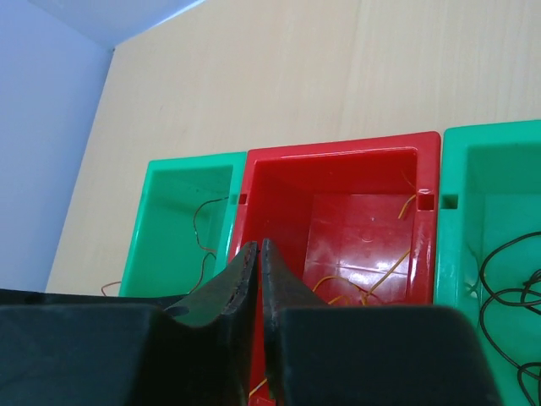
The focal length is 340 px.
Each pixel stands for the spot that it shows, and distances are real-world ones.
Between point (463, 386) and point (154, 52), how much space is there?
0.594 metres

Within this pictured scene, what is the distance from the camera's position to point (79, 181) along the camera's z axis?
0.580 m

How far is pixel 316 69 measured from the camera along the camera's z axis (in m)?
0.313

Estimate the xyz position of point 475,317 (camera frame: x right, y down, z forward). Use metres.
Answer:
(0.114, 0.063, 0.185)

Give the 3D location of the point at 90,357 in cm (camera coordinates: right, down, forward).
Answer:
(-1.7, 1.4, 3.1)

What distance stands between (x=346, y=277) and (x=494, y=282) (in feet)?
0.300

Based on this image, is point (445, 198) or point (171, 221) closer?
point (445, 198)

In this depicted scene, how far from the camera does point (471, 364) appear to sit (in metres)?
0.030

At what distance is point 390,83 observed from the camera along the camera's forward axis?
26.3 centimetres

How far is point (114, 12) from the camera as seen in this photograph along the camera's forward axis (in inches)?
21.67

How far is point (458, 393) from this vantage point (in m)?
0.029

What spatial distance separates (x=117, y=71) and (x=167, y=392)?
26.44 inches

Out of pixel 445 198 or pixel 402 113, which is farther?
pixel 402 113

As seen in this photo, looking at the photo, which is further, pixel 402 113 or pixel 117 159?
pixel 117 159

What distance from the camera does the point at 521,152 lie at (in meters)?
0.142

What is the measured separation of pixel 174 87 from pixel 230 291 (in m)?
0.432

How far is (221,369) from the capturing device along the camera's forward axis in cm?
5.6

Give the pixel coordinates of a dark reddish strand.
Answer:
[196, 233]
